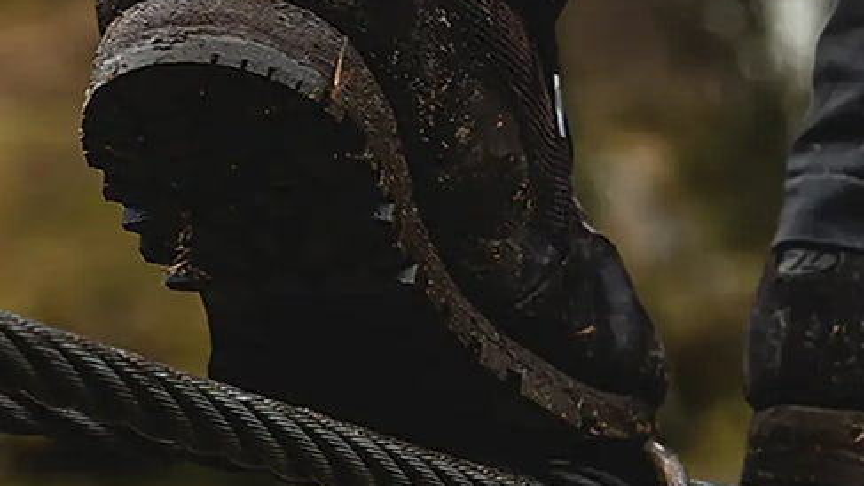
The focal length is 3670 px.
<question>Distance of the hiking boot seen at 350,132 from the lens? Tell me briefly.</question>
<answer>1066 mm, roughly.</answer>
<question>how far the hiking boot seen at 350,132 from the lugged outsole seen at 307,226
Tell me briefly.</question>
<answer>39 mm or so.</answer>
